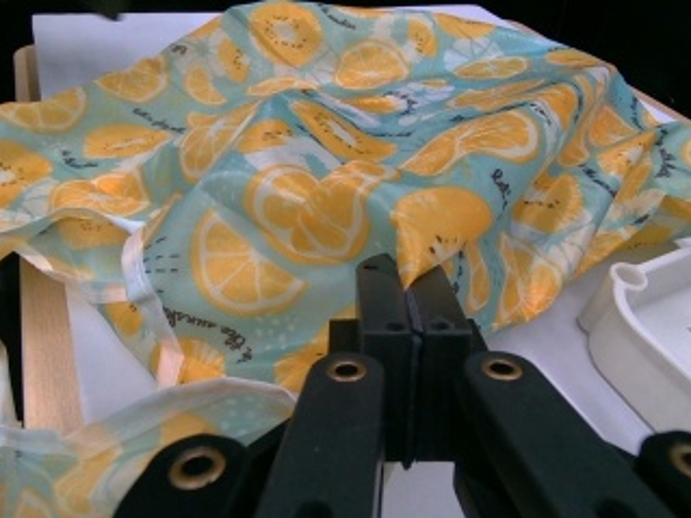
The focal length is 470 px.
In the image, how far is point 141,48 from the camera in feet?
1.313

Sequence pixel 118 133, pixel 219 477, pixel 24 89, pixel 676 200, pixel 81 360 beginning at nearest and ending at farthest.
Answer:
pixel 219 477, pixel 81 360, pixel 676 200, pixel 118 133, pixel 24 89

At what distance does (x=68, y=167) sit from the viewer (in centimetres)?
24.5

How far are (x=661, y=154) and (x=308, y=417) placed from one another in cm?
27.3

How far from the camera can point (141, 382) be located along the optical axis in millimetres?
192

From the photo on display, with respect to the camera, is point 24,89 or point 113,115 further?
point 24,89

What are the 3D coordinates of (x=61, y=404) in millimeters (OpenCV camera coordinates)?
(-110, 57, 185)

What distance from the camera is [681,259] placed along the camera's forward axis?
0.731ft

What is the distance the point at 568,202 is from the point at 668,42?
145.3 cm

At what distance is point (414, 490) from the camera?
0.171 m

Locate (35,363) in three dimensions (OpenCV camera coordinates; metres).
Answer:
(-0.129, 0.043, 0.198)

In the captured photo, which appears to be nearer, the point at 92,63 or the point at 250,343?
the point at 250,343

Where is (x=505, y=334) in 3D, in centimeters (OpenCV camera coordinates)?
(7.8, 3.7, 22.6)

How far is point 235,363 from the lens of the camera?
0.579ft

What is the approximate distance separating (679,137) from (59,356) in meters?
0.332

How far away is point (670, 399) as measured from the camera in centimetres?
18.4

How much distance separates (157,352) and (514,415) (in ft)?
0.534

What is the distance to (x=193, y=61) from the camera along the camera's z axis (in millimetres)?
291

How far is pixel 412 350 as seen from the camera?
0.261 feet

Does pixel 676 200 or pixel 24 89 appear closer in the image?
pixel 676 200

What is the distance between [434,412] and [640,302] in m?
0.207

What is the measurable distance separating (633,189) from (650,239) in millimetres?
32

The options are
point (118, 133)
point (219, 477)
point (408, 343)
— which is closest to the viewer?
point (219, 477)
